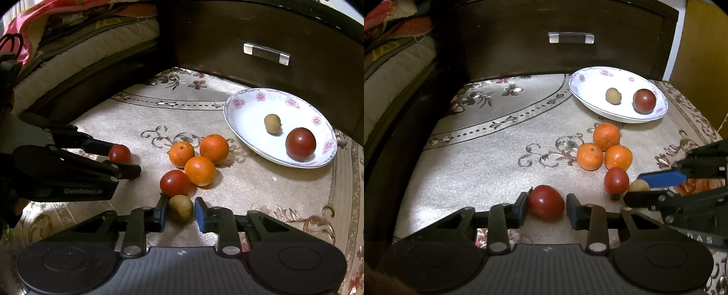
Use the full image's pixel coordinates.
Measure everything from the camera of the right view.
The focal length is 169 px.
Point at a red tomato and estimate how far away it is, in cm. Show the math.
Location: (546, 201)
Endpoints: (539, 218), (553, 187)
Apparent size = sqrt((553 - 539)^2 + (218 - 187)^2) = 34 px
Real size: about 2.9 cm
Distance from the camera = focal length * real size / apparent size = 169 * 2.9 / 34 = 14.4 cm
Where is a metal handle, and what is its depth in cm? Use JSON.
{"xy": [570, 37], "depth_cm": 25.9}
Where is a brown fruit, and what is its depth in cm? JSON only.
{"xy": [637, 185], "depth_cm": 14.9}
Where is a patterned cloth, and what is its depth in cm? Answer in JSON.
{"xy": [482, 159], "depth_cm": 20.0}
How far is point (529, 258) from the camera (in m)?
0.054
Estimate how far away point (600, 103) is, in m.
0.262
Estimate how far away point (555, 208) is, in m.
0.133
